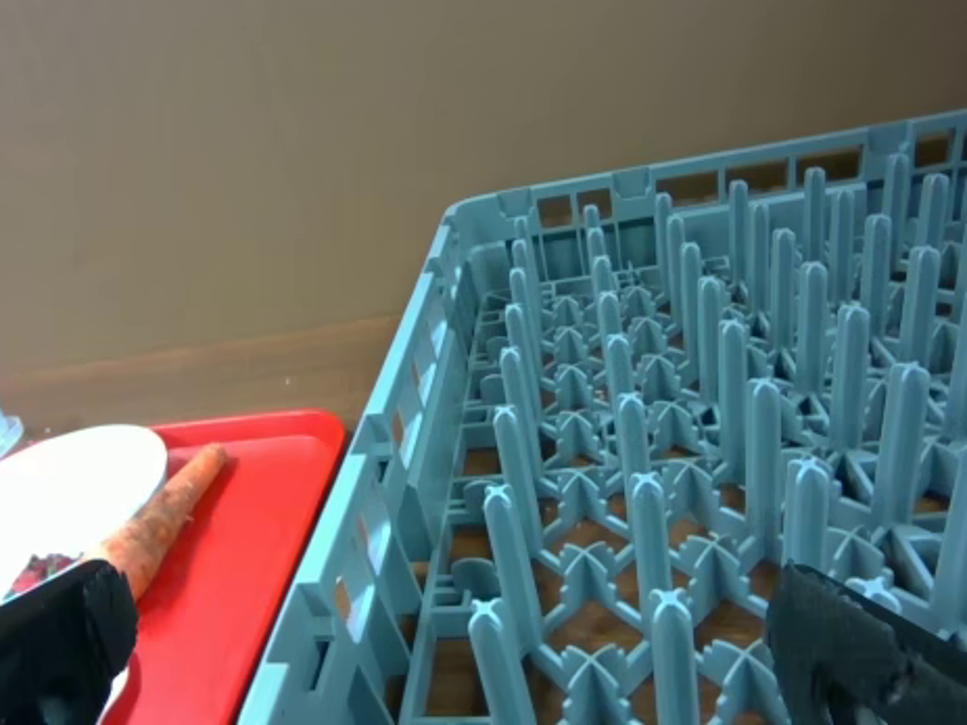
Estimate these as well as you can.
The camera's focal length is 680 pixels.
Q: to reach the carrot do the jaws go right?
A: No.
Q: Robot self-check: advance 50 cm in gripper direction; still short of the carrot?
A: No.
